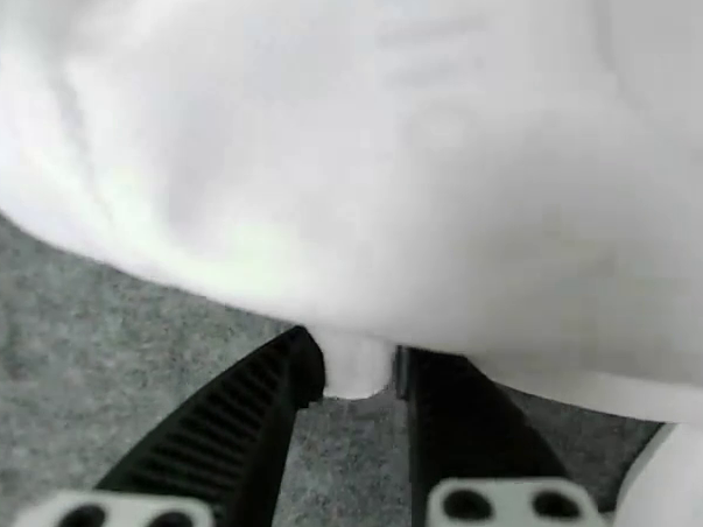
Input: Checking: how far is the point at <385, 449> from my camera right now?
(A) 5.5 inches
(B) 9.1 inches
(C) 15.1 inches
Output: A
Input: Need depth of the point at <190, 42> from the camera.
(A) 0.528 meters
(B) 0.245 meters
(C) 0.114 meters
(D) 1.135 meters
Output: C
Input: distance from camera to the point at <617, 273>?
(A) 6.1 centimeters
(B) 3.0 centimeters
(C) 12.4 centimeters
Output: C
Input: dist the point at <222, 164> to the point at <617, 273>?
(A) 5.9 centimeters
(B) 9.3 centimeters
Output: B
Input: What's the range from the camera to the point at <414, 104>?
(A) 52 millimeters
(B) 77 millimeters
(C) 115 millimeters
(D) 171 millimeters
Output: C
